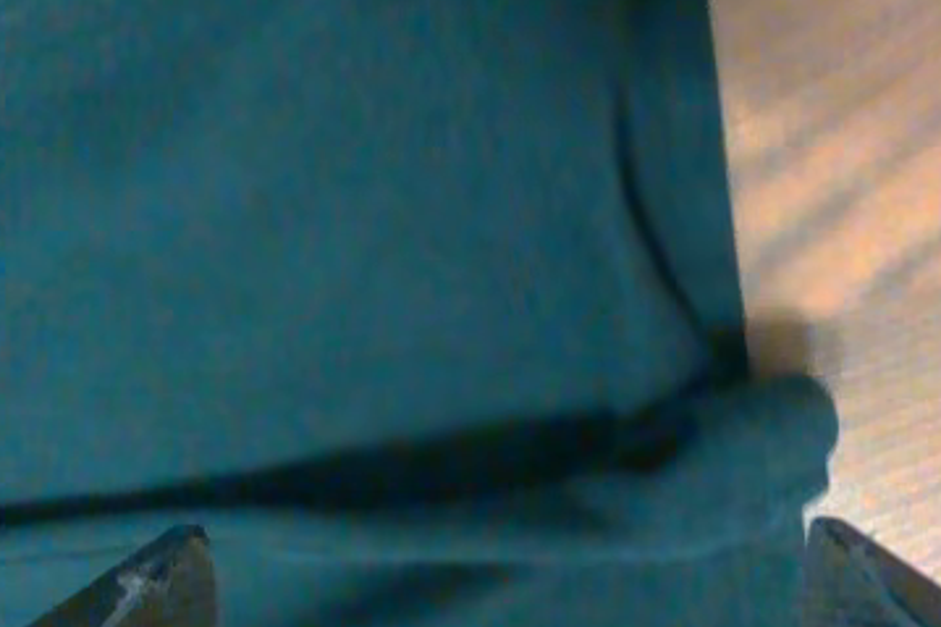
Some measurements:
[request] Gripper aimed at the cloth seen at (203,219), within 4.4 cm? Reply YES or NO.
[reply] NO
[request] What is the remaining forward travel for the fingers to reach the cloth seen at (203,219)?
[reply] 164 mm
